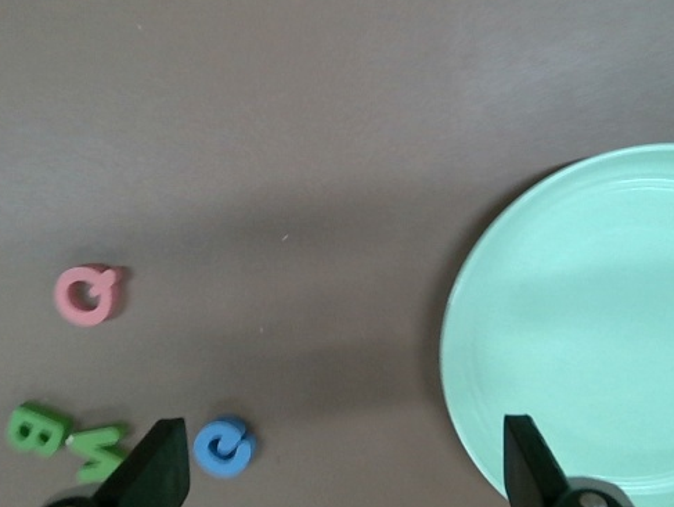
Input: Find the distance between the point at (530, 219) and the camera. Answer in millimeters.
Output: 251
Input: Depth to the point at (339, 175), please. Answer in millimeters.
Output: 272
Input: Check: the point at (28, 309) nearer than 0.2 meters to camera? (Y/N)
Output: N.
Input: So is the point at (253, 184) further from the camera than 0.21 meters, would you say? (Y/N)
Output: Y.
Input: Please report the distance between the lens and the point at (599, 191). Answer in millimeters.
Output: 246
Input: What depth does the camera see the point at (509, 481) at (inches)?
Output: 5.5
